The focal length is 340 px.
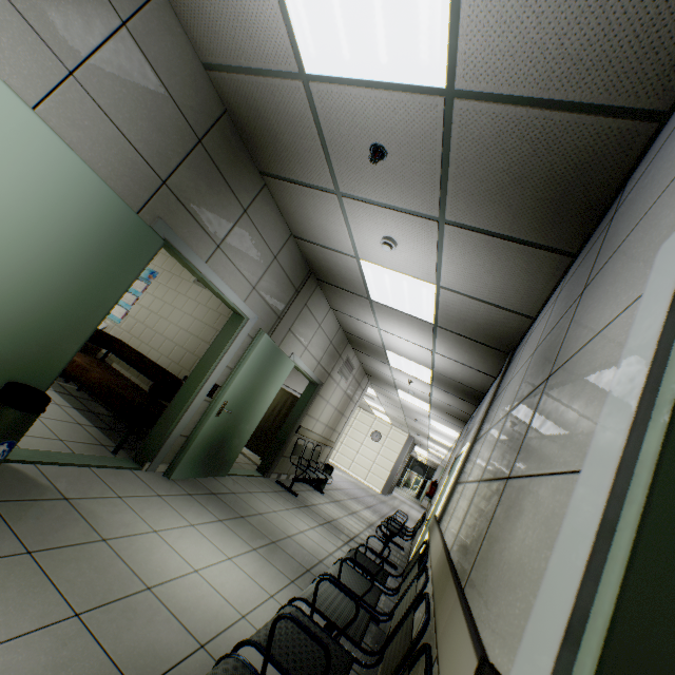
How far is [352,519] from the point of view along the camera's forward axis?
24.7 ft

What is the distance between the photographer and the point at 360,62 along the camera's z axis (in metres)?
1.96

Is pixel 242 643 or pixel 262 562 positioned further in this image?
pixel 262 562

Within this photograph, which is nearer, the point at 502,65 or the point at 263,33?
the point at 502,65

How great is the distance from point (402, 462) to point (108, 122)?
18576 mm

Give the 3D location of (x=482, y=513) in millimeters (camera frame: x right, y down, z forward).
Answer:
(686, 830, 1596)

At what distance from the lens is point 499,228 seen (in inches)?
98.6

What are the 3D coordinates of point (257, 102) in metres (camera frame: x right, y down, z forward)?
(-0.63, -1.85, 2.66)

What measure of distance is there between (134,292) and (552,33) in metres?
6.38

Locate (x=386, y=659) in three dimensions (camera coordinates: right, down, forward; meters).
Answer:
(0.24, 1.55, 1.62)

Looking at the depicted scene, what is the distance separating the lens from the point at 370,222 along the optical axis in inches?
128

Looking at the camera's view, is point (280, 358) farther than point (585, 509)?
Yes

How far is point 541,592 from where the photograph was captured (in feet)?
2.03

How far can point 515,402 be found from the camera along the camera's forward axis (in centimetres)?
217

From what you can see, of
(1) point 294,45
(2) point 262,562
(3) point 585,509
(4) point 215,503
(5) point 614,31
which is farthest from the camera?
(4) point 215,503

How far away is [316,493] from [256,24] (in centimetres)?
823

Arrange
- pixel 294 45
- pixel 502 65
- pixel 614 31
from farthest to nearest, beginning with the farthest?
pixel 294 45 > pixel 502 65 > pixel 614 31

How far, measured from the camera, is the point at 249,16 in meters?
2.07

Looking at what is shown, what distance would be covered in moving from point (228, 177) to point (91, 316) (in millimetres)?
1744

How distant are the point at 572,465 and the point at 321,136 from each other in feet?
8.92

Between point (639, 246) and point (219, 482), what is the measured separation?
520cm

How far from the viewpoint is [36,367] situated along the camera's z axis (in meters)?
2.37

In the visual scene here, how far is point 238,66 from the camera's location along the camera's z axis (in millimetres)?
2467
